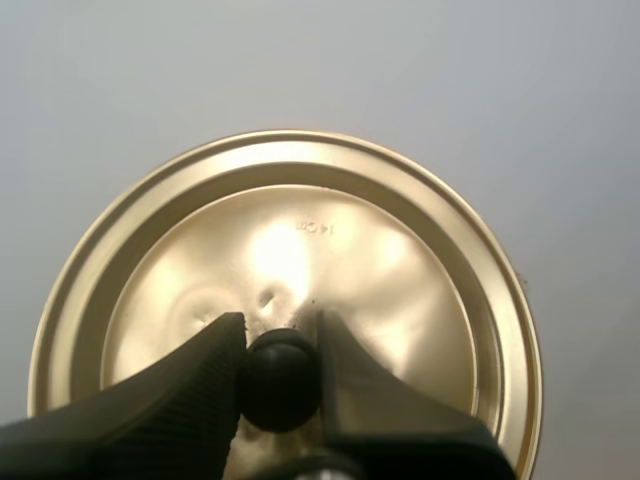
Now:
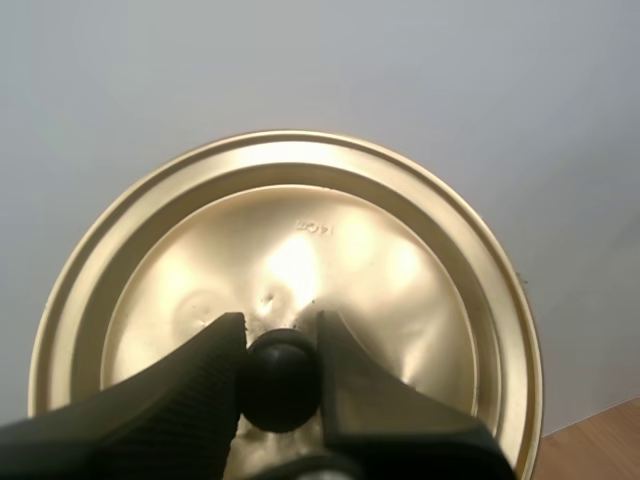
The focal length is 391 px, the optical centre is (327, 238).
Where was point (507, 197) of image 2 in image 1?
[525, 244]
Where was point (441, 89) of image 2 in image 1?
[447, 150]
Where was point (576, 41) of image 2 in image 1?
[572, 95]
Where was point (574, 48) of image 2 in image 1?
[571, 102]
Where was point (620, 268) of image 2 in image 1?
out of view
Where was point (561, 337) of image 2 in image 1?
[602, 383]
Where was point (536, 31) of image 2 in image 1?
[532, 90]
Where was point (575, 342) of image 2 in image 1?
[619, 388]
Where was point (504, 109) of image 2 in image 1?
[511, 162]
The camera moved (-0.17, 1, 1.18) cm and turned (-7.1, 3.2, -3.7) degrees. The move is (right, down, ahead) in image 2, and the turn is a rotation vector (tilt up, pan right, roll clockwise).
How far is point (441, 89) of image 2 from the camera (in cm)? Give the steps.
In image 1: (447, 150)
Lens distortion: small
With the camera's turn undone = (447, 150) rotated by (7.1, -3.2, 3.7) degrees = (434, 107)
Disparity in y = 107 - 89 = 18 px
Pixels from centre = 107 - 238 = -131 px
Depth = (focal length × move down - pixels from centre × move ahead) / disparity = (391 × 1 - (-131) × 1.18) / 18 = (391 - (-154.58)) / 18 = 545.58 / 18 = 30.3 cm
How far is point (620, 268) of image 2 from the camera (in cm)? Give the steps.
In image 1: out of view, so can't triangulate
Depth by eye ≈ 42.8 cm
